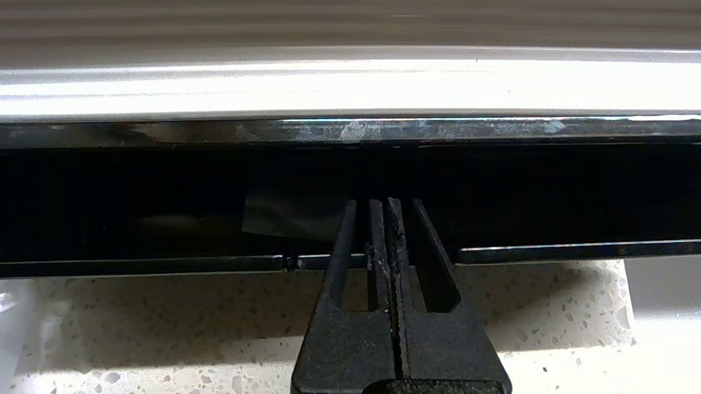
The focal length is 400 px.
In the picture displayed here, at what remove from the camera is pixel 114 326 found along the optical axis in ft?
0.483

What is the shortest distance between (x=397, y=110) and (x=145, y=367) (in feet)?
0.423

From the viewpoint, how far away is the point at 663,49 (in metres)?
0.108

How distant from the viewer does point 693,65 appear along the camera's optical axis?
10.7 cm

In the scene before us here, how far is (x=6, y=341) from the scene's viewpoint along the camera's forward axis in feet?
0.435

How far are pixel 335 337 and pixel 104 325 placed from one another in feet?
0.383

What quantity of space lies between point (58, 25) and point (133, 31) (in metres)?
0.020

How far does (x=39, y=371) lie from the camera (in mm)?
142

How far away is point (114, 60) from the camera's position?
10.1cm

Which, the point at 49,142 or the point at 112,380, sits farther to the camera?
the point at 112,380

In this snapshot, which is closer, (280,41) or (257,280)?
(280,41)

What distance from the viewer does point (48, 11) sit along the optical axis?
10.4 cm

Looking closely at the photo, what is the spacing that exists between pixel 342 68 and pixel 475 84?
0.034 m

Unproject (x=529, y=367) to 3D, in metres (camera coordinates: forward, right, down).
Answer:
(0.152, 0.069, 0.066)

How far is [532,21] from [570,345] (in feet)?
0.397

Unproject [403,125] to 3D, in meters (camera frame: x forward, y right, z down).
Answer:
(0.098, 0.013, -0.018)

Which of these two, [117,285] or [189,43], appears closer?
[189,43]

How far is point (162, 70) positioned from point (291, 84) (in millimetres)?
32

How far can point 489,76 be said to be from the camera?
10.4cm

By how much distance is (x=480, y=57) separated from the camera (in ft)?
0.347

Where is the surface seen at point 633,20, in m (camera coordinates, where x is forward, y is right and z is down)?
(0.110, 0.078, -0.048)
